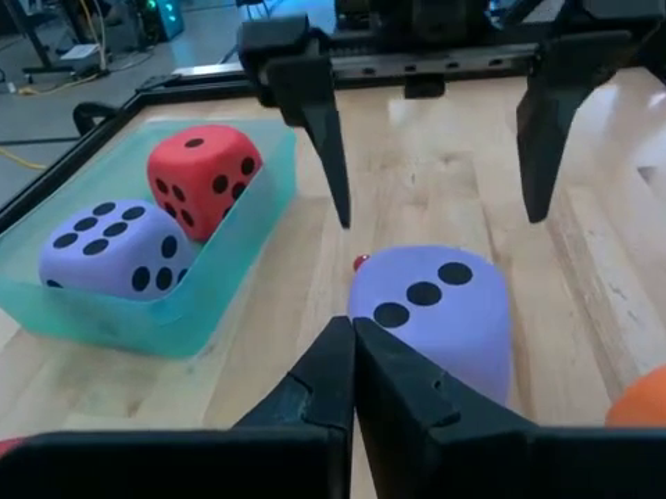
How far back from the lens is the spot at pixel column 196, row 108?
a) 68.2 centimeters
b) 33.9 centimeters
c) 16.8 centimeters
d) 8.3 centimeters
a
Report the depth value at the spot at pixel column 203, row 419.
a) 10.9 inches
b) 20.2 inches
a
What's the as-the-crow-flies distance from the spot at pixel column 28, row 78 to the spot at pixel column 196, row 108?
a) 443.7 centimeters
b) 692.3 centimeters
a
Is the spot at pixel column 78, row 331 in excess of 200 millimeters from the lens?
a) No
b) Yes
b
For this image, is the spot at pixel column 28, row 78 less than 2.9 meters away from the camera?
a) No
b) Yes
a
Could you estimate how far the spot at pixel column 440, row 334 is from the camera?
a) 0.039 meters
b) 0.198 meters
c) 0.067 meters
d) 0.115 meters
b
